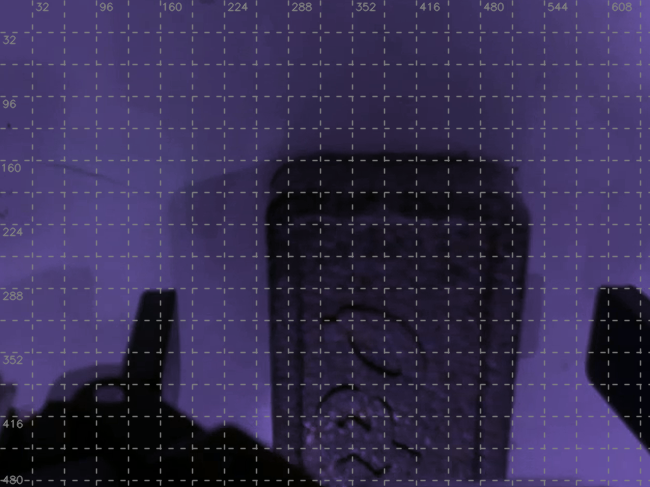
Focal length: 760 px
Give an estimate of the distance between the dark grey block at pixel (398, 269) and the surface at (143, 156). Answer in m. Best guess: 0.067 m.
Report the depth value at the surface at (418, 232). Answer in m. It's 0.143 m away.
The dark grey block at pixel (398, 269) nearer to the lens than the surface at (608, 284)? Yes.
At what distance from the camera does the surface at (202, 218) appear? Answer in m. Close to 0.176 m.
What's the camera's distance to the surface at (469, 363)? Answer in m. It's about 0.149 m away.
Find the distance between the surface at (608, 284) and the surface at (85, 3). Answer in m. Close to 0.130 m.
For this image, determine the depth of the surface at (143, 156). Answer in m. The camera is 0.173 m from the surface at (143, 156).
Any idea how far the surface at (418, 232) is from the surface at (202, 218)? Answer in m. My estimate is 0.057 m.
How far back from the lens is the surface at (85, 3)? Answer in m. Somewhere near 0.164 m.
